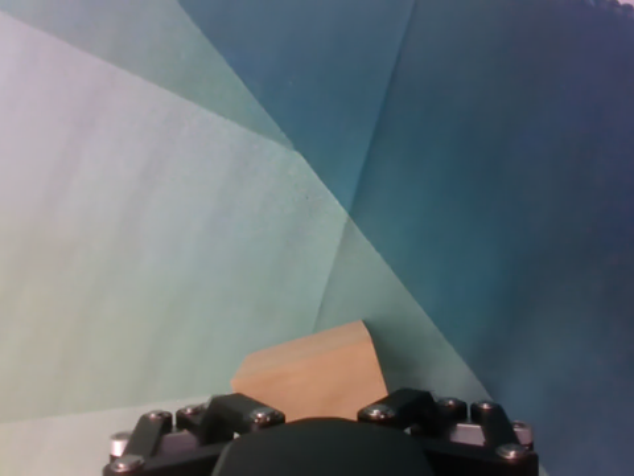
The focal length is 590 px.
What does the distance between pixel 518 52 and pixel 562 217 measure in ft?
0.28

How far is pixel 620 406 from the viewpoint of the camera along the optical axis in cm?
29.7

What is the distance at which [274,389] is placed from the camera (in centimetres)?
20.3

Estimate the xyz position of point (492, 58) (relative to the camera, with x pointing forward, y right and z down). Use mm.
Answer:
(297, 88, -90)

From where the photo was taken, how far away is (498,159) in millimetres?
297

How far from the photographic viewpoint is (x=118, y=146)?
29.8cm

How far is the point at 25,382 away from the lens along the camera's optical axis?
297 millimetres

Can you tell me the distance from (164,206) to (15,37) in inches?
4.35

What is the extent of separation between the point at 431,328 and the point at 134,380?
0.15 metres

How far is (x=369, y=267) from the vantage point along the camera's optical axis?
0.30 m

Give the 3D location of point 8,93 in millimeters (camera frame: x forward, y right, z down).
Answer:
(298, -151, -71)

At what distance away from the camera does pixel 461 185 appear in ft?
0.97

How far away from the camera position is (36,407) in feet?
0.97

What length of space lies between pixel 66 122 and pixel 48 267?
0.236ft

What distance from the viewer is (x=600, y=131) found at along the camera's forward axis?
11.70 inches

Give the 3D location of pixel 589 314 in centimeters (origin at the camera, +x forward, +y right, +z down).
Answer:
(29.7, 13.6, 3.8)

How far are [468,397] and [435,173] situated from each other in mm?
113

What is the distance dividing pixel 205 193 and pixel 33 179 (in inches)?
3.30
